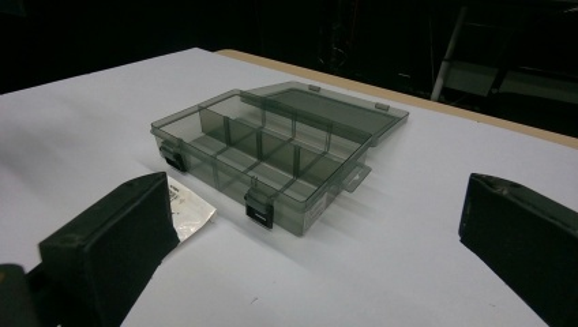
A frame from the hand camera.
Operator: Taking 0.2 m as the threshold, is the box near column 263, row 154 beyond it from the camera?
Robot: yes
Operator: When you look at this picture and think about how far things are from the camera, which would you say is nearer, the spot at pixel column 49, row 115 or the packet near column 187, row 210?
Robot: That would be the packet near column 187, row 210.
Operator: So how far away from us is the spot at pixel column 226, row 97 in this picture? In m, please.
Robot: Roughly 0.381 m.
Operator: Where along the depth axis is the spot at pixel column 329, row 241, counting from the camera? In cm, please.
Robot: The camera is 24.2 cm from the spot at pixel column 329, row 241.
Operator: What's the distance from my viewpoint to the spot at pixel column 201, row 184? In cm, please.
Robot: Close to 29.6 cm.
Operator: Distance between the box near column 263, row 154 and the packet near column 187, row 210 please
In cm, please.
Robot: I'd say 10.1 cm.
